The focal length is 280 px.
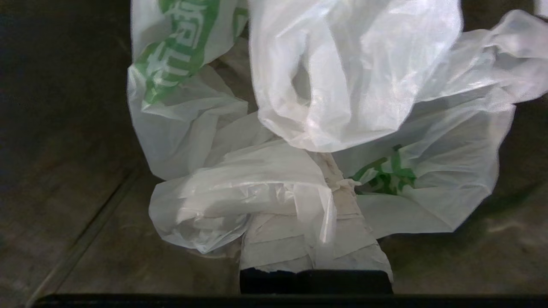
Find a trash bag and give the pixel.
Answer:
(342,93)

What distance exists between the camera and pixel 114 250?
390 millimetres

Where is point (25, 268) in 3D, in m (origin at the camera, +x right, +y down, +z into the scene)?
(-0.327, 0.148, 0.359)

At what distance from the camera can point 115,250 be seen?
0.39 meters

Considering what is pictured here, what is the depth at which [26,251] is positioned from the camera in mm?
365

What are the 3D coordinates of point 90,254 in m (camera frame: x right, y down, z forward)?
(-0.258, 0.139, 0.383)

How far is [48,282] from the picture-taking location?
0.36 metres

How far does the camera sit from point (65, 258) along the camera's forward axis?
376 millimetres

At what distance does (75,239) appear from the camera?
1.250 feet

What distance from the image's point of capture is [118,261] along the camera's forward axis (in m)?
0.39

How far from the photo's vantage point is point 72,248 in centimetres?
38.0
